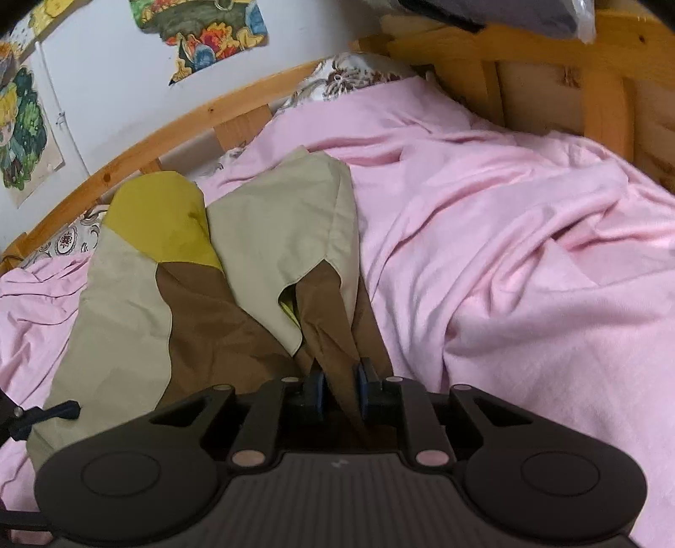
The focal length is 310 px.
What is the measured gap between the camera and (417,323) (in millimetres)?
154

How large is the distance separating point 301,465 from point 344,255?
0.408 ft

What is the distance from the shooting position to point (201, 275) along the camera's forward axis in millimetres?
173

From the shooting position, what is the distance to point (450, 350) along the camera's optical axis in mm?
134

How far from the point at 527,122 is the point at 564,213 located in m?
0.254

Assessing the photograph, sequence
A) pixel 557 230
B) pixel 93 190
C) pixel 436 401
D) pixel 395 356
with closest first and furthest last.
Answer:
1. pixel 436 401
2. pixel 557 230
3. pixel 395 356
4. pixel 93 190

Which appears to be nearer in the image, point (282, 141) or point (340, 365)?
point (340, 365)

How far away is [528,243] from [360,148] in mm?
246

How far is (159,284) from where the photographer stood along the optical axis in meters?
0.170

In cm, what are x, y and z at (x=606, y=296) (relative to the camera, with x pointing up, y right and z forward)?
(-0.1, 9.3, 8.1)

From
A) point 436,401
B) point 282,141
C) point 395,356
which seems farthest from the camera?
point 282,141

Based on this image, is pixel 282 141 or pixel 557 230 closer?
pixel 557 230

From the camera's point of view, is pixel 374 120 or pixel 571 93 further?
pixel 374 120

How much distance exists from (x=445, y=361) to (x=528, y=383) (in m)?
0.042

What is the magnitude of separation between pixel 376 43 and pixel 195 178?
473mm

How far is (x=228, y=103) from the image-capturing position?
504 mm

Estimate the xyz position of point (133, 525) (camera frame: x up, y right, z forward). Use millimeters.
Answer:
(-36, -33, 31)

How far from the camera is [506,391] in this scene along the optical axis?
4.23 inches

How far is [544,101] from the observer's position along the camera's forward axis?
9.05 inches

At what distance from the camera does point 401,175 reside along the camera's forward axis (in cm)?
25.5

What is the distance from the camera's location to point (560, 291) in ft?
0.312

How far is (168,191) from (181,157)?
0.418m

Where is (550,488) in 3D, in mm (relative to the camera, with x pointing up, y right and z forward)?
(-36, 38, 40)
